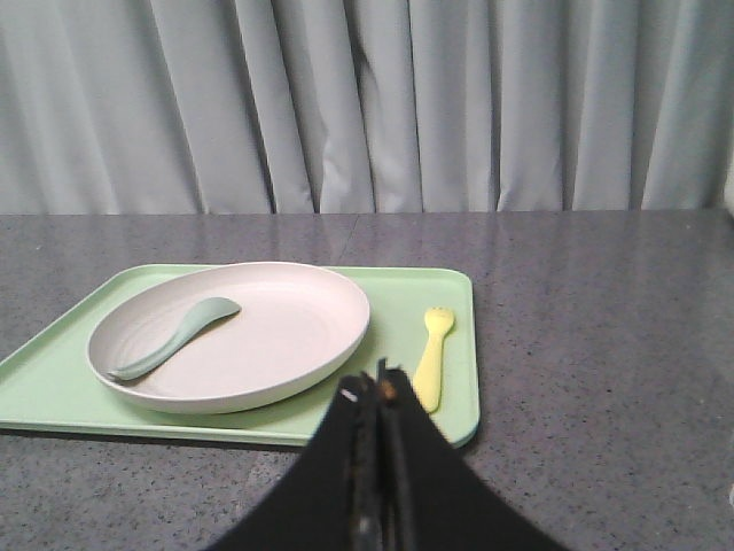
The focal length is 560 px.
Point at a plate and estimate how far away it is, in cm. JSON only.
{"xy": [302, 321], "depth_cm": 51.2}
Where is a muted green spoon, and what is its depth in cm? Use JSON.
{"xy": [204, 312], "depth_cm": 50.9}
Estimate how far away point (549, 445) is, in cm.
35.8
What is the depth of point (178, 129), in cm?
82.0
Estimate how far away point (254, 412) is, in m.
0.401
